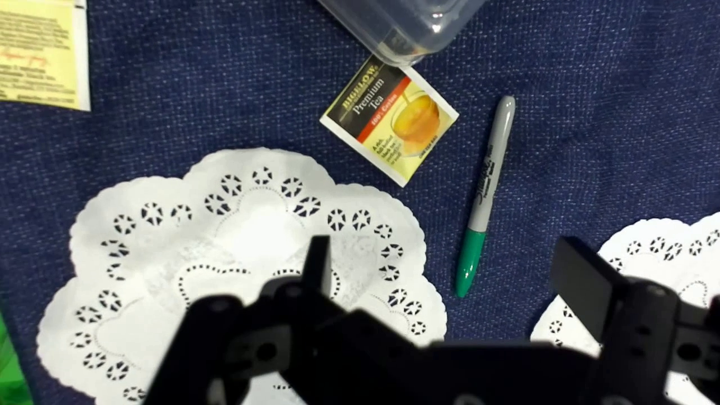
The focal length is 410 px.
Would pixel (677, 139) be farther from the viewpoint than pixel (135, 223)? yes
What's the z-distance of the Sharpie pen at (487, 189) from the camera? About 9.9 inches.
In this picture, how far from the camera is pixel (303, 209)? It's 9.6 inches away.
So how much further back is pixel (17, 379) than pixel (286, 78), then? Something like 1.4 inches.
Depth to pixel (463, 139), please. Estimated at 9.9 inches.
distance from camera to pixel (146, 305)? Approximately 9.8 inches.
